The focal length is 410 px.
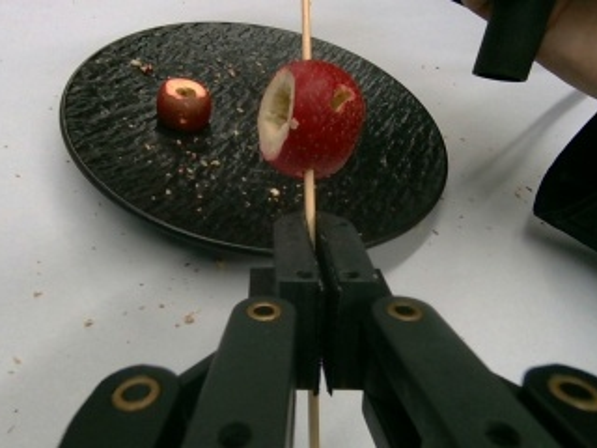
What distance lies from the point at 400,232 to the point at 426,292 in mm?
33

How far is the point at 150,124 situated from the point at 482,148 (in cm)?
22.0

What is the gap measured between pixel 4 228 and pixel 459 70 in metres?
0.37

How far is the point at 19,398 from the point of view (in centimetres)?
12.4

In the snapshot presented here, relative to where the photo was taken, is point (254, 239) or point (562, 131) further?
point (562, 131)

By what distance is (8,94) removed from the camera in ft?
0.72

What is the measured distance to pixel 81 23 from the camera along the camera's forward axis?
28.8 cm

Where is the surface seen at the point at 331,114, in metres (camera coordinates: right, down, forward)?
(0.007, -0.023, 0.086)

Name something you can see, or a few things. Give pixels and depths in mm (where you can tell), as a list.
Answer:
- plate [155,178]: 181 mm
- skewer [306,210]
- glossy red fruit [312,116]

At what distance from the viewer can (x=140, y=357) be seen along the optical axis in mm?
142

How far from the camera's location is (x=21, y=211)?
0.557 feet

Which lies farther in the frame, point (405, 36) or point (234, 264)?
point (405, 36)

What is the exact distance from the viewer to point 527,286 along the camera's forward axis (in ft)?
0.68

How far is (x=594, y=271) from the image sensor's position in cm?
22.7

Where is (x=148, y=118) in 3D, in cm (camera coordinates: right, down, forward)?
(-8.1, -5.7, 21.3)

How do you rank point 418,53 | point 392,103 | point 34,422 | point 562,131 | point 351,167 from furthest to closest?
point 418,53
point 562,131
point 392,103
point 351,167
point 34,422

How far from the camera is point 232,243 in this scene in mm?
156

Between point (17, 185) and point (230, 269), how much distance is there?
0.355 ft
